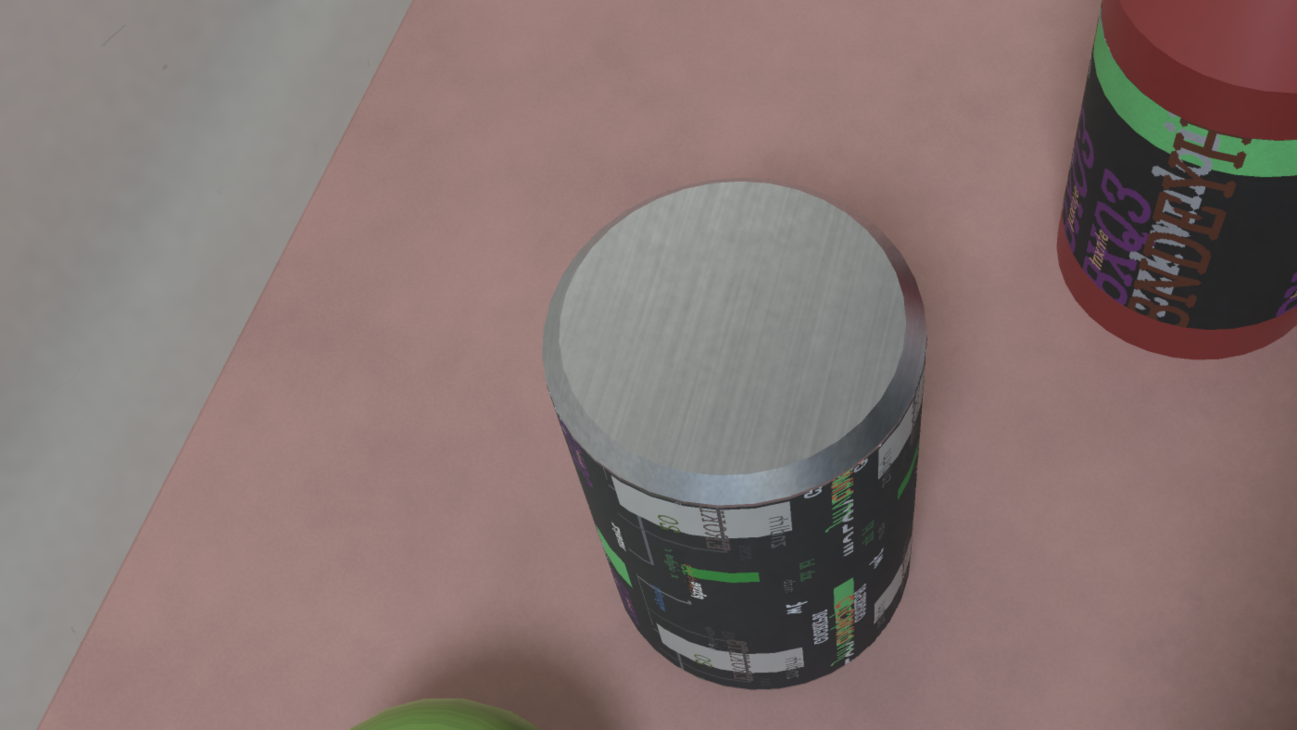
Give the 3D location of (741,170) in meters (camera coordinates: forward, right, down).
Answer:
(0.446, 0.027, -0.057)

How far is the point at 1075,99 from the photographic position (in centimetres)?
44.5

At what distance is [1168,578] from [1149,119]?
112 millimetres

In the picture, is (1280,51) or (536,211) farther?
(536,211)

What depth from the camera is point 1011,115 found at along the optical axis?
444mm

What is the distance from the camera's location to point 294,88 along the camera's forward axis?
21.10 inches

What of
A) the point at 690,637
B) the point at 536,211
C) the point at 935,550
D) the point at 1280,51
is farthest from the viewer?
the point at 536,211

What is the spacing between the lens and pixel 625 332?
29.1 cm

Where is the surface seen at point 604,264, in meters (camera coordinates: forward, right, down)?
(0.299, -0.009, -0.020)

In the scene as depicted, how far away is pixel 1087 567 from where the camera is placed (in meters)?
0.371

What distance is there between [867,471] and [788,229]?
51mm

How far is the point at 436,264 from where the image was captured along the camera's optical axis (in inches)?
17.37

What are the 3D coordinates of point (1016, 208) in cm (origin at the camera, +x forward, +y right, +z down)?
(42.7, 10.4, -4.4)

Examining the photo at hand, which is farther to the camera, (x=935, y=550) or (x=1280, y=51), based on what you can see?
(x=935, y=550)

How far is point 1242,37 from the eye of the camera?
306 millimetres

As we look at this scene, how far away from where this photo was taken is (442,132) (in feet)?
1.531

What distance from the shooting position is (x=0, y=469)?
42.6cm

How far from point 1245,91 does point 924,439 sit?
123 millimetres

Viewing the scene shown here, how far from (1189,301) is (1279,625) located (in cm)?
8.0

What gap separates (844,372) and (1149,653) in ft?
0.431

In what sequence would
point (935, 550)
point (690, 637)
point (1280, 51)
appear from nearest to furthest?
1. point (1280, 51)
2. point (690, 637)
3. point (935, 550)

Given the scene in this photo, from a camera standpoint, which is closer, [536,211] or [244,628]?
[244,628]

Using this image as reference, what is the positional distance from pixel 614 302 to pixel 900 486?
6.9 cm
